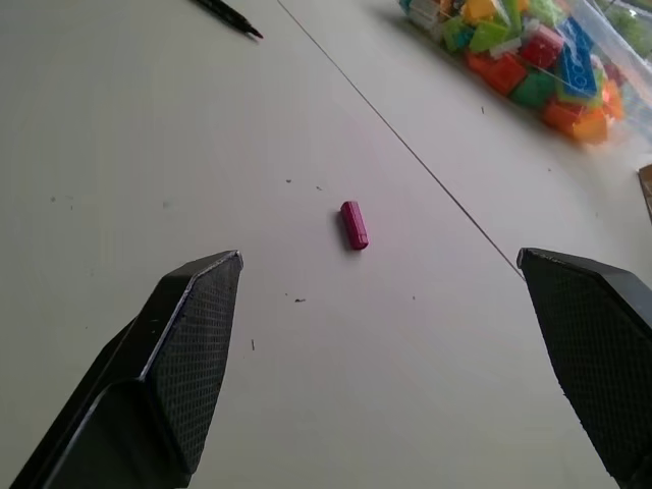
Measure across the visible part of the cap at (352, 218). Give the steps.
Physical span ≈ 3.6 cm
Edge pixels: (347, 200), (361, 250)
Apparent span = √((361 − 347)² + (250 − 200)²) = 52 px
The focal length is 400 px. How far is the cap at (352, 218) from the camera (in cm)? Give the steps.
Depth = focal length × physical span ÷ apparent span = 400 × 3.6 ÷ 52 = 27.7 cm
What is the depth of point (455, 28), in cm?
48.6
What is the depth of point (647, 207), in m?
0.464
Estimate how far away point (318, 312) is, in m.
0.221
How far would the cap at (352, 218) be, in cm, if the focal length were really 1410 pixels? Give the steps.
Depth = focal length × physical span ÷ apparent span = 1410 × 3.6 ÷ 52 = 97.6 cm
